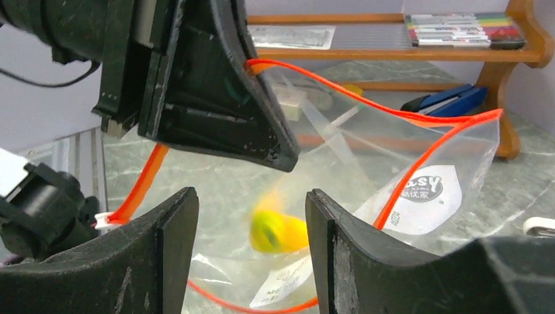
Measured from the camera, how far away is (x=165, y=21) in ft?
0.45

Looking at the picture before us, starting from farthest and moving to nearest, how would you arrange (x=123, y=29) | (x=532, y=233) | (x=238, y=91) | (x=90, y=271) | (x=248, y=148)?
(x=532, y=233) > (x=248, y=148) > (x=238, y=91) > (x=123, y=29) > (x=90, y=271)

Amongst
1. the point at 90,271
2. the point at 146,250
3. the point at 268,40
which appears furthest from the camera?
the point at 268,40

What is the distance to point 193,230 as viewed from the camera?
0.14m

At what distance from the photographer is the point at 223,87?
16.4 cm

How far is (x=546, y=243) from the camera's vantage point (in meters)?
0.04

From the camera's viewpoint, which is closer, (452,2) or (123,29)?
(123,29)

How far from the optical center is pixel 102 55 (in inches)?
6.01

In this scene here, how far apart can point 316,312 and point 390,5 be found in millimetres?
678

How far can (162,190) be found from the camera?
1.743 ft

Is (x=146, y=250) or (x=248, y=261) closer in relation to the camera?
(x=146, y=250)

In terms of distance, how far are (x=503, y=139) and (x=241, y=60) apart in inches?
20.33

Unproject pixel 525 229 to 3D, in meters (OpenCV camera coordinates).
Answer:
(0.311, 0.092, 0.433)

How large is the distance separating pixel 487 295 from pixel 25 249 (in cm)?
43.4

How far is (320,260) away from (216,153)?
90mm

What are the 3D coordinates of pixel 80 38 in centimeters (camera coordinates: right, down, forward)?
(-9.0, -5.4, 14.8)

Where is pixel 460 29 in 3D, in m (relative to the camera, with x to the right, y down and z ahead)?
(0.267, -0.187, 0.497)

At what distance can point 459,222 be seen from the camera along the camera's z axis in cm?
45.8

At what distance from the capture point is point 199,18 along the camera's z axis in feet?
0.48

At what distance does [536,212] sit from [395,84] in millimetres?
319

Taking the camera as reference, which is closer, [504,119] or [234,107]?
[234,107]

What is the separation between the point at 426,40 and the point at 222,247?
1.332 feet

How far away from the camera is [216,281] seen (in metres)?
0.42
